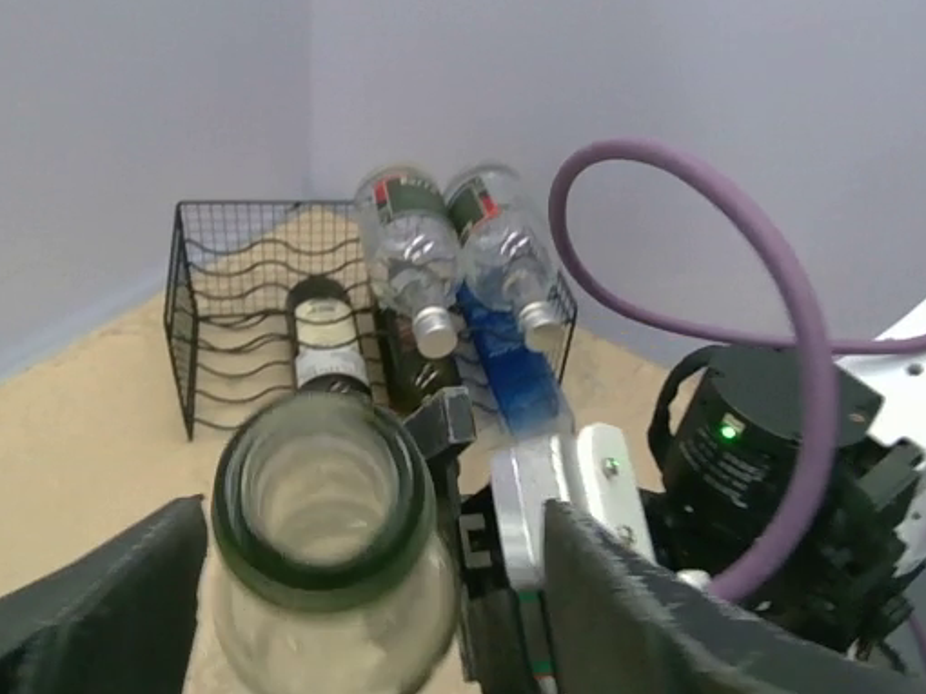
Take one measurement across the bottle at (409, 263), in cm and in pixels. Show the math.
Actual size ≈ 8.5 cm
Endpoints: (368, 272), (459, 253)
Size in the image = √((459 − 368)² + (272 − 253)²) = 93 px
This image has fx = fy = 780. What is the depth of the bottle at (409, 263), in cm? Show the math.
Distance = focal length × actual size / size in the image = 780 × 8.5 / 93 = 71.3 cm
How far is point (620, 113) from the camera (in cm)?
80.3
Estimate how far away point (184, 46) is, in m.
0.838
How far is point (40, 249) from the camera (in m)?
0.800
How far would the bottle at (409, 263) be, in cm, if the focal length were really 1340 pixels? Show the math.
Distance = focal length × actual size / size in the image = 1340 × 8.5 / 93 = 122.5 cm
